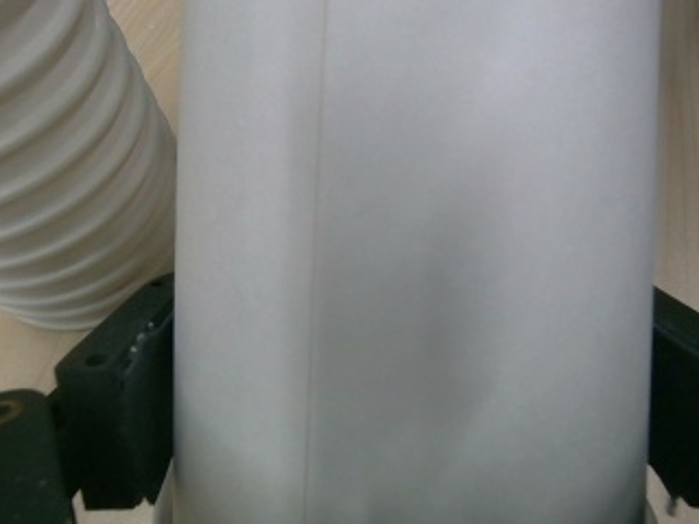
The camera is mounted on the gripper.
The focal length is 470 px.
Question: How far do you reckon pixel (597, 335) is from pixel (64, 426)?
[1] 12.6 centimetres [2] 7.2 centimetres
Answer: 2

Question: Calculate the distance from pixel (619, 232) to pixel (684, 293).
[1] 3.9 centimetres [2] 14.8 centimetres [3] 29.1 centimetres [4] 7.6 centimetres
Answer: 2

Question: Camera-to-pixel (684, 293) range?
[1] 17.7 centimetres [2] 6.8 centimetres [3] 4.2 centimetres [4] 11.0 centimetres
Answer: 1

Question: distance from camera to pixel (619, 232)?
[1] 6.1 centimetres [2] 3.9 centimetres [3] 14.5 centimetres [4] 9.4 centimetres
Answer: 1

